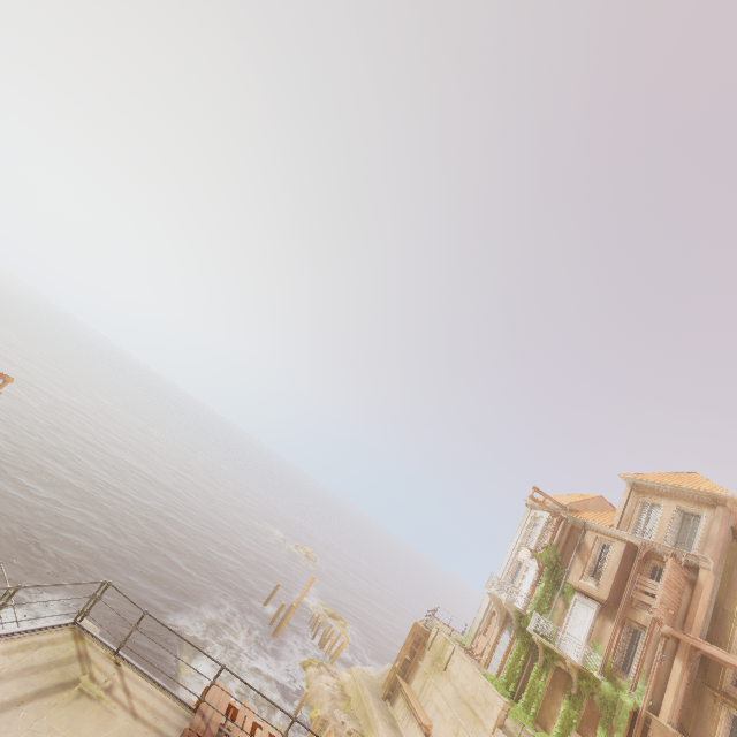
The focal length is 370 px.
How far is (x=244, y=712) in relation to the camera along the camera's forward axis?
29.7 feet

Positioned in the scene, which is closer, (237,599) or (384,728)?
(384,728)

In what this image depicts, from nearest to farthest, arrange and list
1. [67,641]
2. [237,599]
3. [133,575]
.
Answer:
[67,641] < [133,575] < [237,599]

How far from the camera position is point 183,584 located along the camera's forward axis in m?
31.4

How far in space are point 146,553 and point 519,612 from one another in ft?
101

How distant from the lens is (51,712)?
6332 millimetres

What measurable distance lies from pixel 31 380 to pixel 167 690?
76512 millimetres

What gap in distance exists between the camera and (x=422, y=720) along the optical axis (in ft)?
69.0

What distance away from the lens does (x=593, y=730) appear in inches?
773

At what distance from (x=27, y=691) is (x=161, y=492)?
51.6 m

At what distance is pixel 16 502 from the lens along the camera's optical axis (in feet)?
88.7

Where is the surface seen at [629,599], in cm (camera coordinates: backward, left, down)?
(-2211, -1565, 1385)

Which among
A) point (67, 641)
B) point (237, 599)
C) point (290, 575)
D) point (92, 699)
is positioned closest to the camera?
point (92, 699)

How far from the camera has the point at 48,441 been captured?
42.2 meters

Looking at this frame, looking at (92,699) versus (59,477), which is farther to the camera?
(59,477)

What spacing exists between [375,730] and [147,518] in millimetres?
30450

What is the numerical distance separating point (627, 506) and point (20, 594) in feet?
121

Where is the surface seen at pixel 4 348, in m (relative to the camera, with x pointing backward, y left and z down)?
(-72.94, 72.14, -3.99)

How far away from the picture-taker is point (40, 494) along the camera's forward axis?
30250mm

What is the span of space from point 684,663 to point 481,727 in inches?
421

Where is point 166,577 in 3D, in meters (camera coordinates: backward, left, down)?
(-30.62, 16.80, 17.37)

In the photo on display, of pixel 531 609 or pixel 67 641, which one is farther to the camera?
pixel 531 609

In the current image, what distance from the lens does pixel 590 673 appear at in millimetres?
20672
